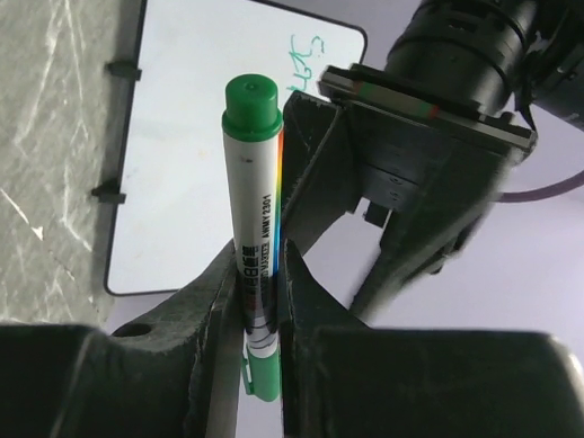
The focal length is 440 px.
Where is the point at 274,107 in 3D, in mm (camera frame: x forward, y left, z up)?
(77, 3, 20)

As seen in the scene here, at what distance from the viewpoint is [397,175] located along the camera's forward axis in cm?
19.8

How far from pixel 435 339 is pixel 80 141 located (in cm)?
49.1

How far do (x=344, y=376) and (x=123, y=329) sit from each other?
0.057 m

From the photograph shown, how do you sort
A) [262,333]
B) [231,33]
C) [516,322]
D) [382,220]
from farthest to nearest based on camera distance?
[516,322], [231,33], [382,220], [262,333]

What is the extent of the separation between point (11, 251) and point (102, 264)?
0.199m

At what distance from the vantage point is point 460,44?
7.17 inches

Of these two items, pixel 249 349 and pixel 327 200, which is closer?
pixel 249 349

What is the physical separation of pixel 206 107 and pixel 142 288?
0.276m

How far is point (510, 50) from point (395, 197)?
0.082 metres

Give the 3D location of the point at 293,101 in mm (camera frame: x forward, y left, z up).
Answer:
(169, -1, 45)

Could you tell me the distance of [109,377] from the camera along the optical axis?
0.042m

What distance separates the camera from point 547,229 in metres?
0.864

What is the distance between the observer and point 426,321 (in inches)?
30.24

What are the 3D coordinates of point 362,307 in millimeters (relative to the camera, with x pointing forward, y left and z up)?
(140, -22, -28)

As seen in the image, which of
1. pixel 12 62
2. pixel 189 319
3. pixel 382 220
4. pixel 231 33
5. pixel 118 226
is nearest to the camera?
pixel 189 319

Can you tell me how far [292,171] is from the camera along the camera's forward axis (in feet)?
0.531

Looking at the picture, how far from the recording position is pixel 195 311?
0.089 meters

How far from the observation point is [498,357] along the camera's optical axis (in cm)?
3.4

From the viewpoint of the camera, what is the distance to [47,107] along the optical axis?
0.388 m

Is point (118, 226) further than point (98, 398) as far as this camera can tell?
Yes

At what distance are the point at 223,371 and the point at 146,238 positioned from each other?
0.523m

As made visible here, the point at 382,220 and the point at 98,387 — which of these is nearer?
the point at 98,387
